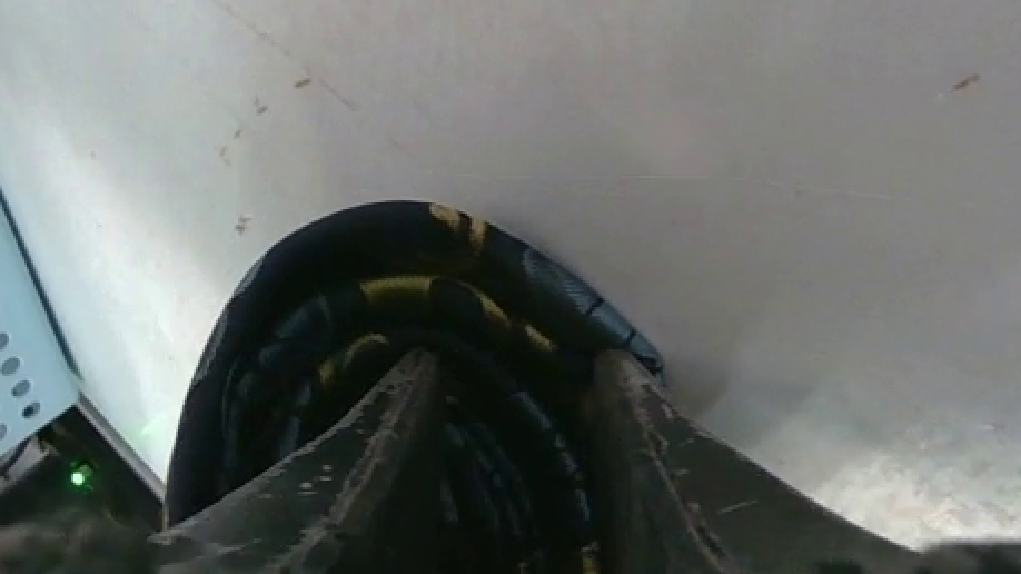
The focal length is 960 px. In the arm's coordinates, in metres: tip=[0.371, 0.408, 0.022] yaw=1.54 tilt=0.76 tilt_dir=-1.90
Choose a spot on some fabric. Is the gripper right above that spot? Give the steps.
Fabric: at (397, 276)
Going straight down, the gripper lands at: (515, 361)
Error right in the picture: about -0.021 m
Error up in the picture: about 0.008 m
Picture right, in the arm's axes = (cos(yaw), sin(yaw)) = (cos(1.54), sin(1.54)) = (0.031, 1.000)
Picture up, in the arm's axes = (-sin(yaw), cos(yaw)) = (-1.000, 0.031)
Move = error right * picture right + error up * picture up = -0.021 * (0.031, 1.000) + 0.008 * (-1.000, 0.031) = (-0.009, -0.021) m
Goal = tip + move = (0.371, 0.408) + (-0.009, -0.021) = (0.362, 0.387) m
Length of the move = sqrt((-0.009)^2 + (-0.021)^2) = 0.023 m
Lined up (within 0.02 m)? 0.023 >= 0.02, so no
